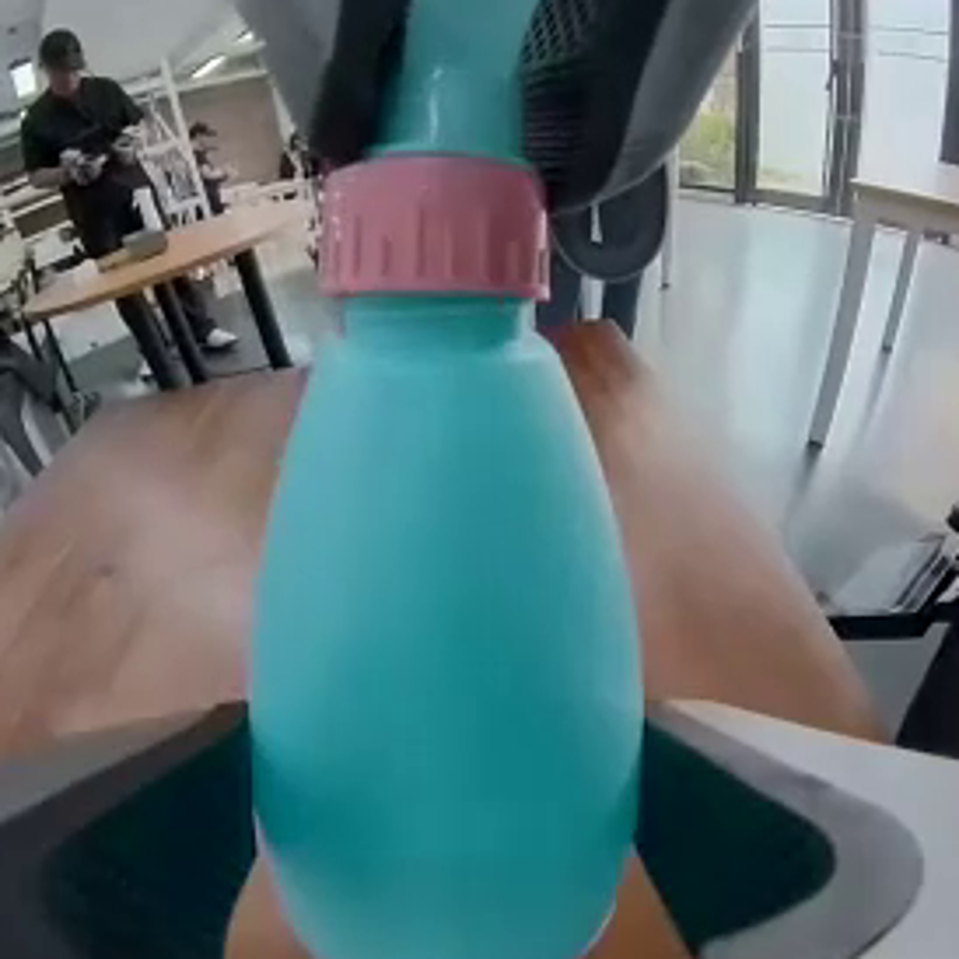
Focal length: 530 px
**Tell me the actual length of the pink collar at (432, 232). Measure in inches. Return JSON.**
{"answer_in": 1.3}

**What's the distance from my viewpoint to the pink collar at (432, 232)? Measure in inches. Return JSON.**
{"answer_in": 2.9}

